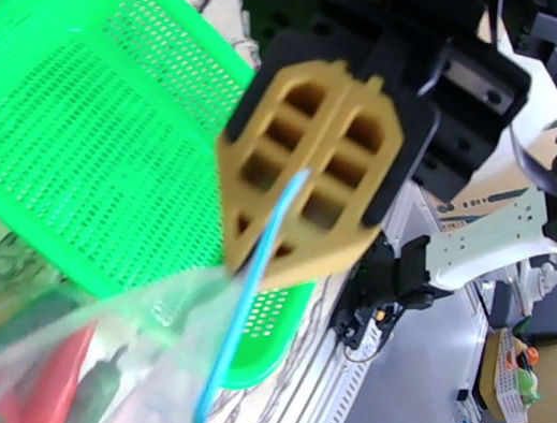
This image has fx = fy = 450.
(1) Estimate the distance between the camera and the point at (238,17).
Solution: About 62.1 centimeters.
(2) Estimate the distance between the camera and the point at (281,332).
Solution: About 40.7 centimeters.
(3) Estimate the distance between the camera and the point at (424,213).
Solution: About 90.7 centimeters.
